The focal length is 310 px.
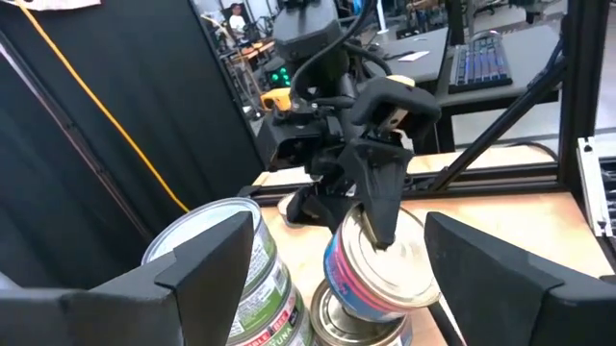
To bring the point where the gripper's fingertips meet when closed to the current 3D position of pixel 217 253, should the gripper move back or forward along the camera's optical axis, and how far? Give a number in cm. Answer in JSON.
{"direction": "back", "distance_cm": 3.4}

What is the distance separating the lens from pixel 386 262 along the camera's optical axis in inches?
9.10

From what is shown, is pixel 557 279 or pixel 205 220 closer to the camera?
pixel 557 279

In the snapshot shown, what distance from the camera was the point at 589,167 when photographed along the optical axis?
1.598 ft

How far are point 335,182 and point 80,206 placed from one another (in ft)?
5.51

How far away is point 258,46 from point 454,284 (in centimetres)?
406.1

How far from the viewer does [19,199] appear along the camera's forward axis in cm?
125.4

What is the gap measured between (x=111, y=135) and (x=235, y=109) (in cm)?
67.2

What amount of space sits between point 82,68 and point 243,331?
167.0 cm

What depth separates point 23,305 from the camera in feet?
0.12

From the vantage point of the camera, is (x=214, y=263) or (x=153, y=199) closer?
(x=214, y=263)

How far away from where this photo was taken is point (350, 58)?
310mm

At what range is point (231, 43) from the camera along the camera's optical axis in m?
3.62

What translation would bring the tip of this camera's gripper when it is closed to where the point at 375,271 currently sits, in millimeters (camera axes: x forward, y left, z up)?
(114, -37, -50)

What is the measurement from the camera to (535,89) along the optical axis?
48.0cm

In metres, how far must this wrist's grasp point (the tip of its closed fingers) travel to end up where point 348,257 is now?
0.12

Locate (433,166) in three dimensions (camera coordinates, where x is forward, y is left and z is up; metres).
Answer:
(0.733, -0.290, 0.022)

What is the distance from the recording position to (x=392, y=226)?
0.771 feet

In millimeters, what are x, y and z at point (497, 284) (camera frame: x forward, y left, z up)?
(72, -43, -25)

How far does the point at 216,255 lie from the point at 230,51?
3.88 meters

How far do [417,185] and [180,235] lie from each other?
549mm

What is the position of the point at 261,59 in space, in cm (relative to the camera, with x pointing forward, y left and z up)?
(381.8, 60.4, 143.7)

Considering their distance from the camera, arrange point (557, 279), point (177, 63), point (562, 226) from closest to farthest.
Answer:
point (557, 279)
point (562, 226)
point (177, 63)

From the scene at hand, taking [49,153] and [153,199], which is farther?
[153,199]

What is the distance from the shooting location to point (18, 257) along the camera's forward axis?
1163 mm

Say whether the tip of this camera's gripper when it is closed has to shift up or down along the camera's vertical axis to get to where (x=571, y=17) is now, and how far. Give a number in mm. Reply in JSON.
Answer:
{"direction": "up", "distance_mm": 231}

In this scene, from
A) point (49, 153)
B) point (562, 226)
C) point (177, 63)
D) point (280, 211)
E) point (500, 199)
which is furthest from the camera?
point (177, 63)
